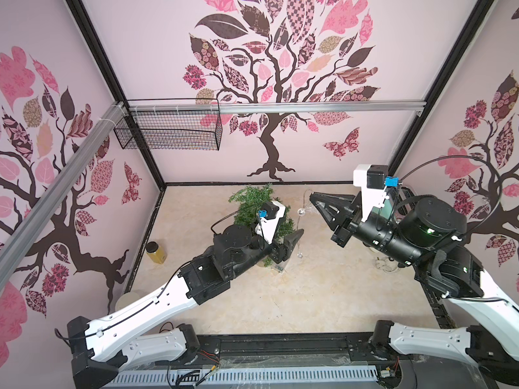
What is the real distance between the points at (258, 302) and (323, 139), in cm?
76.4
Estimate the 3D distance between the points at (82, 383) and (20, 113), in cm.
59.7
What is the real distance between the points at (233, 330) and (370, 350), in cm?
44.3
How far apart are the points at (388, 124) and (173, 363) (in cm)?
124.0
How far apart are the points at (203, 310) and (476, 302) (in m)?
0.753
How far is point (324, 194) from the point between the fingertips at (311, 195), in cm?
2.6
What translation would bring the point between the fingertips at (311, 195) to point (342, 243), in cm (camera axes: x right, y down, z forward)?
4.5, 8.6, -4.8
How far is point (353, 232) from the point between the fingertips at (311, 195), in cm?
11.1
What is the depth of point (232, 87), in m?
0.905
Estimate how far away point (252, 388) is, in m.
0.691
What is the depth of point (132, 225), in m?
1.005
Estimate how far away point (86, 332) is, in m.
0.400
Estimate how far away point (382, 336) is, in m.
0.654
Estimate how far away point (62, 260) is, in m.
0.663
